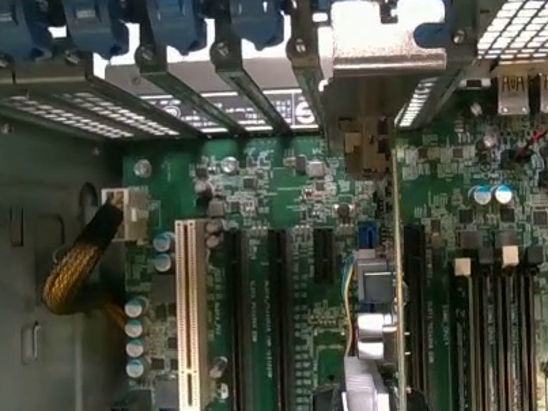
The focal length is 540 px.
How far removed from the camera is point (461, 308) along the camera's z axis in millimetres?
233

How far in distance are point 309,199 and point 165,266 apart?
73 millimetres

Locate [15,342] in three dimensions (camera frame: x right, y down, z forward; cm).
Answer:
(-9.0, 4.8, 19.5)

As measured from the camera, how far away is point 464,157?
0.24 metres

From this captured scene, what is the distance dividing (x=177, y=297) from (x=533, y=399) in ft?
0.54

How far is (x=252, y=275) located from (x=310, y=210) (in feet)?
0.13

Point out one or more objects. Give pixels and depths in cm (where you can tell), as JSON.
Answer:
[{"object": "blue slot latches", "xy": [98, 25], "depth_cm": 13.4}, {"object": "gpu", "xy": [371, 296]}]

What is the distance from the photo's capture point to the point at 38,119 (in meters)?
0.20

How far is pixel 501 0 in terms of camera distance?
0.14 metres

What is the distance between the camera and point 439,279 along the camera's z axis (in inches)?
9.38

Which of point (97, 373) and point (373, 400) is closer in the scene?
point (373, 400)

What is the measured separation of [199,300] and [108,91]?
111 mm

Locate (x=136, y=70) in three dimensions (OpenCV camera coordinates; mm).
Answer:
(-40, -39, 160)

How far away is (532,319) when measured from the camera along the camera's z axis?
0.23 m

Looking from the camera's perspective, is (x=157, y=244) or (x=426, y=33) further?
(x=157, y=244)

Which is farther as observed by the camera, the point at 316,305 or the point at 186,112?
the point at 316,305

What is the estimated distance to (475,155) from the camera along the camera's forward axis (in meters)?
0.24

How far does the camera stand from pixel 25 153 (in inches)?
8.01
